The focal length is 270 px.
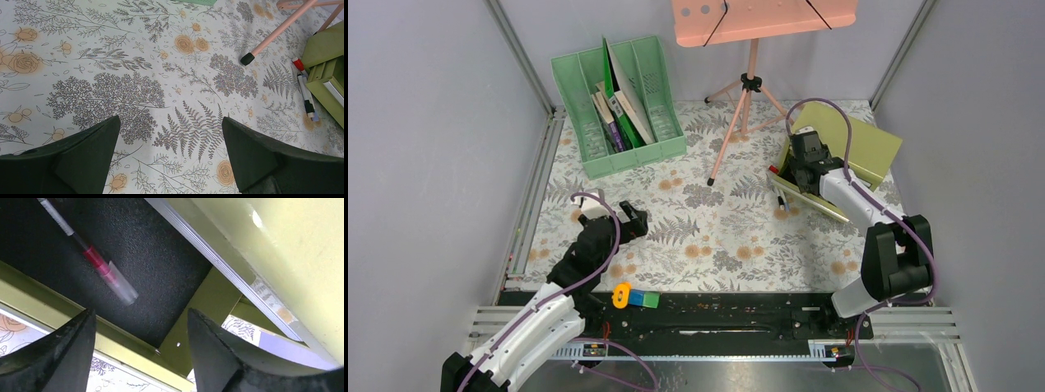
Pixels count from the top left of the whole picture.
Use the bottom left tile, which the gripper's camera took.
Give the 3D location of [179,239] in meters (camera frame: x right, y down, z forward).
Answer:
(0.006, -0.055, 0.264)

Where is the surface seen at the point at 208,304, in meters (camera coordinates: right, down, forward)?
(0.035, 0.009, 0.275)

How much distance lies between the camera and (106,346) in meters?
0.19

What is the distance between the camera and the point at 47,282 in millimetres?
205

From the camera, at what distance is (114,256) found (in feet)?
0.75

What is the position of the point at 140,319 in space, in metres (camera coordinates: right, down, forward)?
(-0.032, 0.024, 0.266)

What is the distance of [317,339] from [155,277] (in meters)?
0.15

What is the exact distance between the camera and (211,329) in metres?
0.11

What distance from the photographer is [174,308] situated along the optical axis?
0.938 feet

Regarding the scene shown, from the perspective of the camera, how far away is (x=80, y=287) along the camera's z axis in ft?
0.73

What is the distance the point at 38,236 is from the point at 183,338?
6.48 inches

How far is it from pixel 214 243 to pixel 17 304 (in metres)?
0.11

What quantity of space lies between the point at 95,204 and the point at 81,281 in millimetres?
63

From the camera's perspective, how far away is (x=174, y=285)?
0.908 feet

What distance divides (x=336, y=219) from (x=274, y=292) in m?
0.04

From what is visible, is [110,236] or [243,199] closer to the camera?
[243,199]

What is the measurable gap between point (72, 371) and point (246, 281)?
9.5 cm

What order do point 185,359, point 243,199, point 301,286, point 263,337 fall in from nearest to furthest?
point 243,199 < point 301,286 < point 185,359 < point 263,337

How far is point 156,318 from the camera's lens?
0.28 meters

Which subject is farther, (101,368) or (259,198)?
(101,368)

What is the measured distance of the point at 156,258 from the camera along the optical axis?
0.836 ft

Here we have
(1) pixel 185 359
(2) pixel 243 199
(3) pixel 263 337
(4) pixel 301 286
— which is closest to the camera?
(2) pixel 243 199
